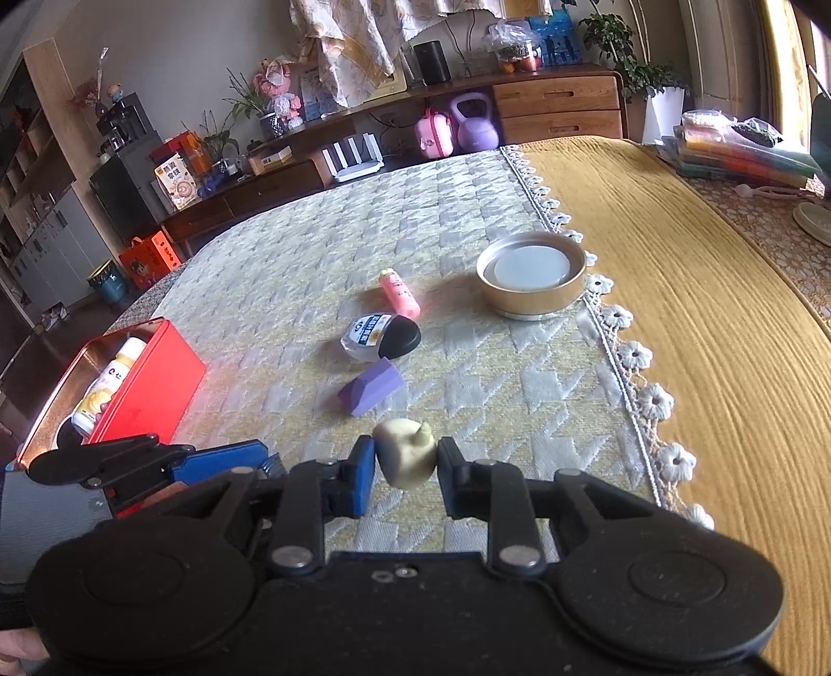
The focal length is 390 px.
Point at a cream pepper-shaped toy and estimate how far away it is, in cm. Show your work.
Position in the image: (405, 444)
Edges: (398, 418), (416, 487)
Apparent size = √((416 - 398)² + (487 - 418)²) = 71 px
Physical size ≈ 2.4 cm
Distance from the camera = focal length · physical size / apparent size = 390 · 2.4 / 71 = 13.2 cm
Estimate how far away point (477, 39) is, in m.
1.289
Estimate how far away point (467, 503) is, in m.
0.094
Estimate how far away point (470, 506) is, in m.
0.094
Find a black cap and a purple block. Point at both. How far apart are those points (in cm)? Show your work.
Black cap: at (402, 334), depth ≈ 24.6 cm
Purple block: at (382, 378), depth ≈ 22.1 cm
Offset in the image plane ≈ 2.9 cm
Depth offset = 24.6 - 22.1 = 2.5 cm
Straight-line distance = √(offset in the image plane² + depth offset²) = √(2.9² + 2.5²) = 3.8 cm
